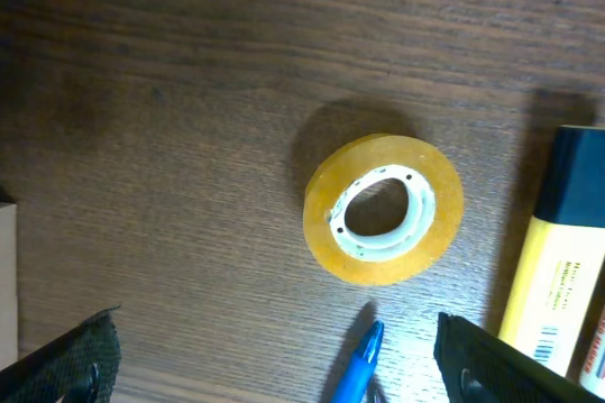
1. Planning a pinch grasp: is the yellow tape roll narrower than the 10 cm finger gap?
yes
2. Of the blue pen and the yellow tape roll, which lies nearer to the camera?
the yellow tape roll
